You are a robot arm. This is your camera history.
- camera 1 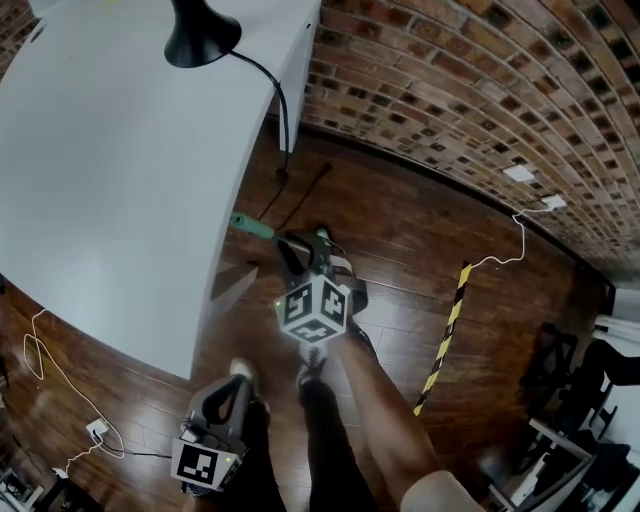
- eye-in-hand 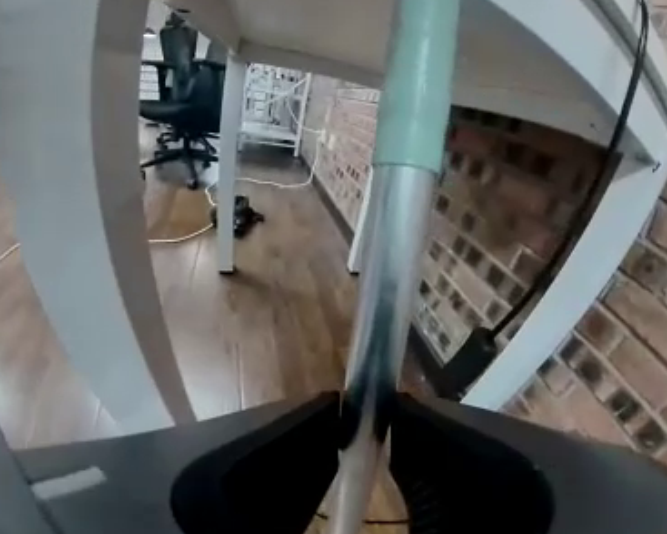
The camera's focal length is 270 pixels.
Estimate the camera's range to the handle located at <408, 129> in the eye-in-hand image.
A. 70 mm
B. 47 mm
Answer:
A.
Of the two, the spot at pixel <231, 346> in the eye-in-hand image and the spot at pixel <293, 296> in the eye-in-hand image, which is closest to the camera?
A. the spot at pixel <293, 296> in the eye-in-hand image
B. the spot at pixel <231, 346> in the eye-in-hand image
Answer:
B.
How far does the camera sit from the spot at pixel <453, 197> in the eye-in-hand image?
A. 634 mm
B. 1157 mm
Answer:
A.
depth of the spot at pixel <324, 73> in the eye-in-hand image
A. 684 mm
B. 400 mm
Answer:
A.
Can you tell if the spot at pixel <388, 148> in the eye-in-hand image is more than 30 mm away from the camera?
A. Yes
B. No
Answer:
A.
